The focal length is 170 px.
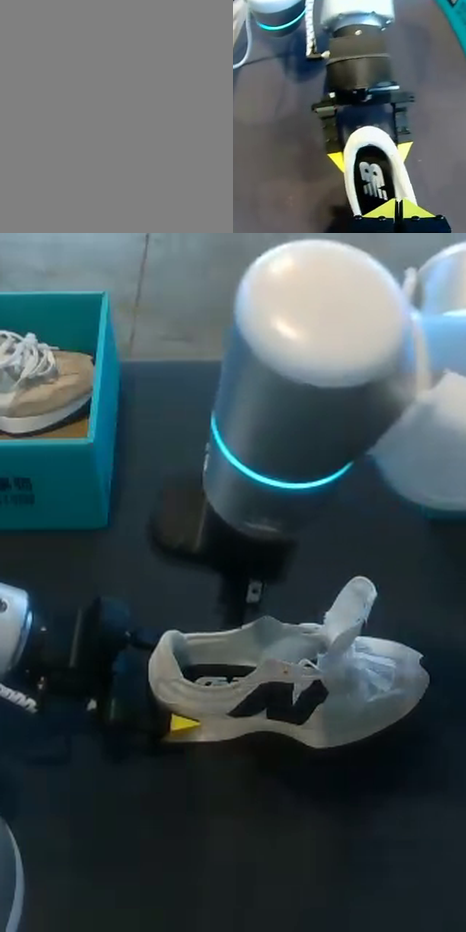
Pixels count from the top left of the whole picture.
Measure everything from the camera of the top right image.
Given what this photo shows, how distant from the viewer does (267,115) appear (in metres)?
0.318

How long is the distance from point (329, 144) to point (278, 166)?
132 mm

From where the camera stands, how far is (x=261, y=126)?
31.2 cm

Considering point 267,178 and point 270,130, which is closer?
point 267,178

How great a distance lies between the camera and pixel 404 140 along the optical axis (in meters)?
0.218

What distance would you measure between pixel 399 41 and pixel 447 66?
12.1 cm

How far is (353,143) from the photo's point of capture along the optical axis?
0.555 feet

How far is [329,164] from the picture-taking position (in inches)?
10.77

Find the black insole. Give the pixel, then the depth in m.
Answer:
(370, 181), 0.218 m

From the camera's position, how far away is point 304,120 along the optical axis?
30.3 centimetres

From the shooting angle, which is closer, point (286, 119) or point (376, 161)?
point (376, 161)

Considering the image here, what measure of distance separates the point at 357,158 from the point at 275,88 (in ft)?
0.771

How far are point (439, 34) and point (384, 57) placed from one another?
0.311m

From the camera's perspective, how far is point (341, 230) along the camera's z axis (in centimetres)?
23.7

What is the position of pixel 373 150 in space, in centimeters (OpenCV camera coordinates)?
(3.3, 4.6, 22.5)

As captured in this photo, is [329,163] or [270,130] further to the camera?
[270,130]

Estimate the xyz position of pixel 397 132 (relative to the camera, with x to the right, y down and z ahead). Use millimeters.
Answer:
(65, 21, 218)

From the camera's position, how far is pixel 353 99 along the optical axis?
0.206 m
